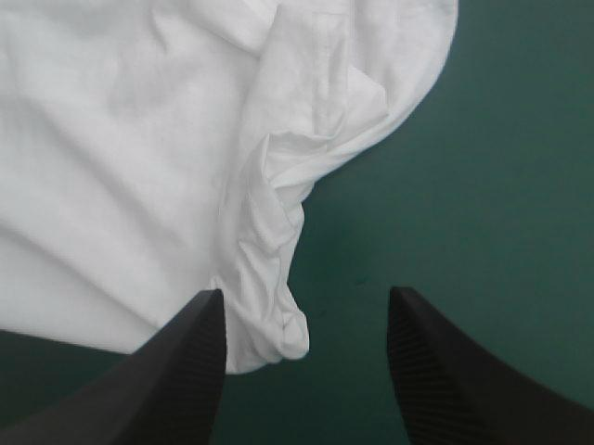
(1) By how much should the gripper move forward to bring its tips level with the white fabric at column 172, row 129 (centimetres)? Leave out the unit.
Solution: 18.0
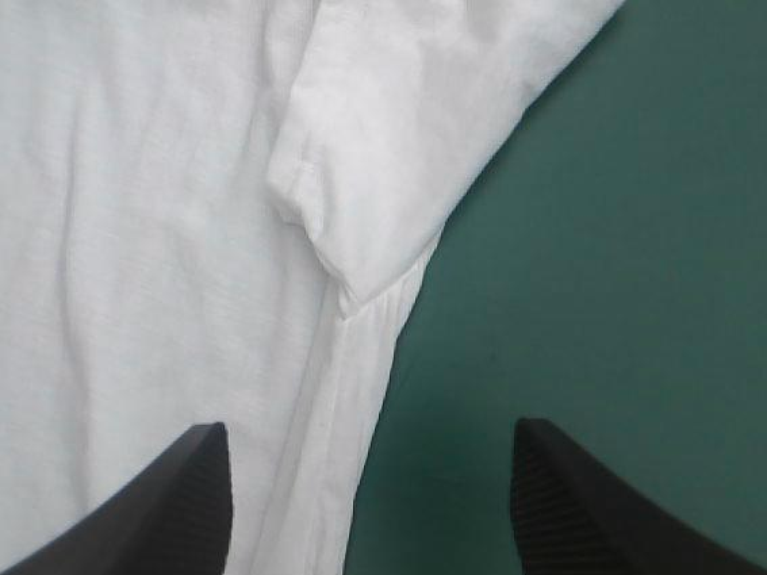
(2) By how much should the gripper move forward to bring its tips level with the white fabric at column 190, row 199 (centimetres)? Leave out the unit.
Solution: 20.5
